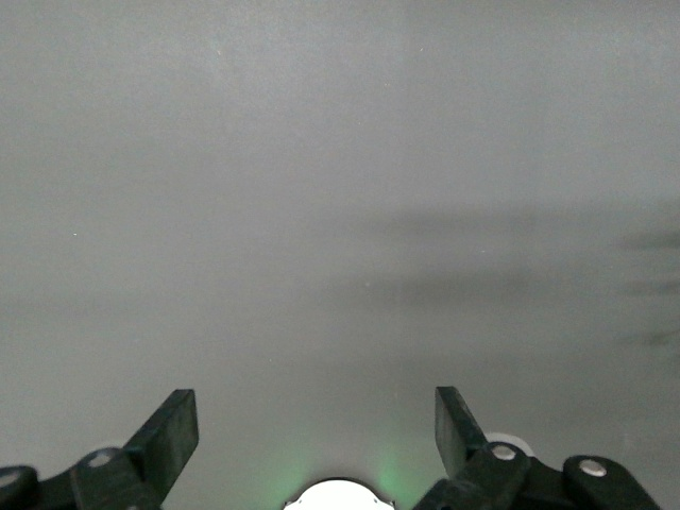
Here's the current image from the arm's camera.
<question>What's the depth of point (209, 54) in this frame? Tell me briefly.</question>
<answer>Close to 465 mm.</answer>
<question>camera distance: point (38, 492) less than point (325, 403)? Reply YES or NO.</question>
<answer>YES.</answer>
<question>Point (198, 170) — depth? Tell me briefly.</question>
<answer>About 508 mm.</answer>
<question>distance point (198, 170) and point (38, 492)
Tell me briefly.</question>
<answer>454 mm</answer>
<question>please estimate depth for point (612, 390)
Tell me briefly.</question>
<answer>Point (612, 390) sits about 601 mm away.</answer>
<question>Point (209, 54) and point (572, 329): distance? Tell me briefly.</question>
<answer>586 mm</answer>
